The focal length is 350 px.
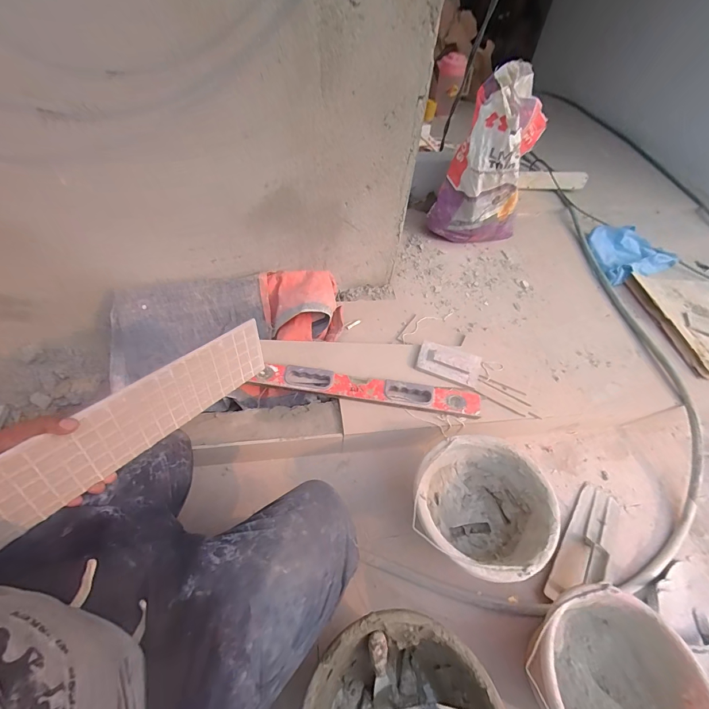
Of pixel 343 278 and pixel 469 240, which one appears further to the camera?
pixel 469 240

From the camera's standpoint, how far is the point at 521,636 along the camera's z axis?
64.2 centimetres

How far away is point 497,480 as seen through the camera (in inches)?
29.09

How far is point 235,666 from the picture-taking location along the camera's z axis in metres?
0.369

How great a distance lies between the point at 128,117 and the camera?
26.72 inches

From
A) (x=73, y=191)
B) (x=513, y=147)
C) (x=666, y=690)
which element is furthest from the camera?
(x=513, y=147)

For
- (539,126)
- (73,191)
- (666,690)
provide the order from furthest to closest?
(539,126) → (73,191) → (666,690)

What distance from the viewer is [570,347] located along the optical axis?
0.957m

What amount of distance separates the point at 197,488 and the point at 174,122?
0.762 m

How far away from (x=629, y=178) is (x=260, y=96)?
65.47 inches

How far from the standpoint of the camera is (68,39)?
1.834ft

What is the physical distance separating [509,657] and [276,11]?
1.223 meters

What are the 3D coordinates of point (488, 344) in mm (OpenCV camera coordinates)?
(354, -27, 933)

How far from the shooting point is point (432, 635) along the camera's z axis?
50.6 centimetres

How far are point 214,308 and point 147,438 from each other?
47.1 cm

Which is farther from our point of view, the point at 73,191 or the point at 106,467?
the point at 73,191

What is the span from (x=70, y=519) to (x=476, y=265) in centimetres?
116.7

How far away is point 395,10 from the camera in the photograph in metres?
0.612

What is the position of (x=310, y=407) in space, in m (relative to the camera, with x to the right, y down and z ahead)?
(-0.104, 0.124, 0.835)

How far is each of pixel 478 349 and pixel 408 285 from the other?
0.309 m

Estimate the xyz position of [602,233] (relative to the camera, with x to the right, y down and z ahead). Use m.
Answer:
(0.906, -0.441, 1.288)

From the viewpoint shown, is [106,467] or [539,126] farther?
[539,126]

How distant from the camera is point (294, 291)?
0.911 metres
